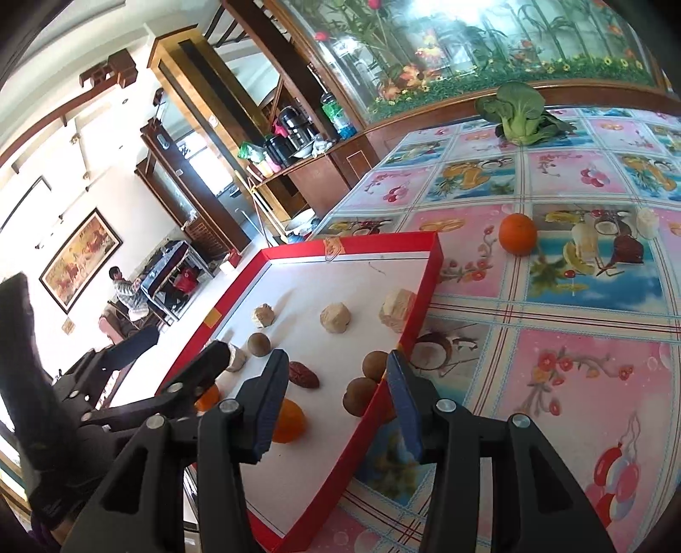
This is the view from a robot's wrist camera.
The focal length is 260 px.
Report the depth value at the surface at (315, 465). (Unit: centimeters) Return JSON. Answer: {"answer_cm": 13.8}
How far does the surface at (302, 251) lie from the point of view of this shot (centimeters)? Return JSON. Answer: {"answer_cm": 32.5}
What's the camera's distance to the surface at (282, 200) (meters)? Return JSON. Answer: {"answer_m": 2.042}
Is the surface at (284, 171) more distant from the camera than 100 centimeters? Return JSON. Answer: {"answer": true}
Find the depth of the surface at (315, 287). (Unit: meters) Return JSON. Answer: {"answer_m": 0.282}
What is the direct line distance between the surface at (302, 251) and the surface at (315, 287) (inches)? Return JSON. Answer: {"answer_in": 2.6}
